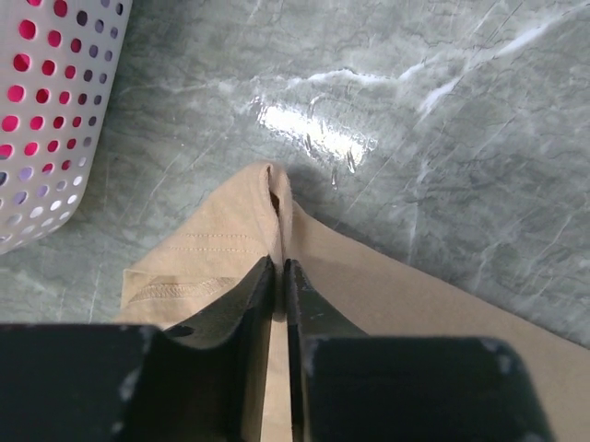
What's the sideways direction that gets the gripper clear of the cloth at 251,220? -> right
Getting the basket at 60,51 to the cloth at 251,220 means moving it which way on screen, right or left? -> right
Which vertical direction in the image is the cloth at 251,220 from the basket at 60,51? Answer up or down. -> down
